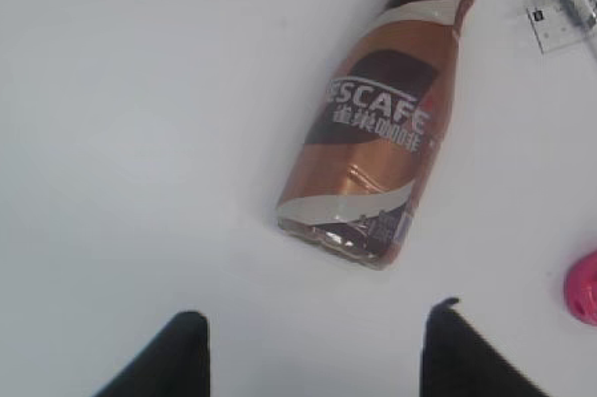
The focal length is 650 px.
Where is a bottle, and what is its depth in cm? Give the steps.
Pixel: (359, 174)
Opposite edges: (347, 58), (451, 103)
Size in the image = sqrt((451 - 347)^2 + (103 - 58)^2) = 113 px
Actual size: about 4.9 cm
Distance from the camera = focal length * actual size / size in the image = 650 * 4.9 / 113 = 28.2 cm
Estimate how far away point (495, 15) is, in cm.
34.0
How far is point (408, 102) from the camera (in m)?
0.27
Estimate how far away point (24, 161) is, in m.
0.30
